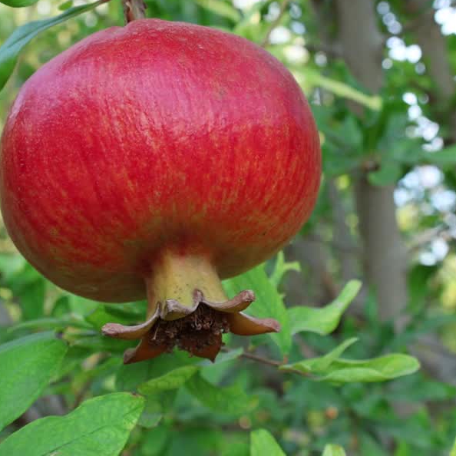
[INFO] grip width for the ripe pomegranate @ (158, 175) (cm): 8.8
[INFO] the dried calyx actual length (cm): 4.7
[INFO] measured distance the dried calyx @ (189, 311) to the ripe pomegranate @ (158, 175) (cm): 3.7
